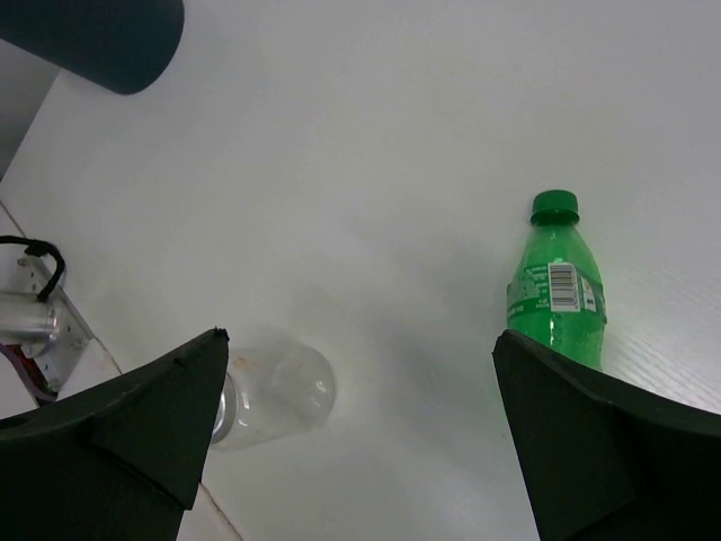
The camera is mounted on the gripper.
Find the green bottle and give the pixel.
(555, 294)
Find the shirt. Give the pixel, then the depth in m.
I can't see the shirt here.
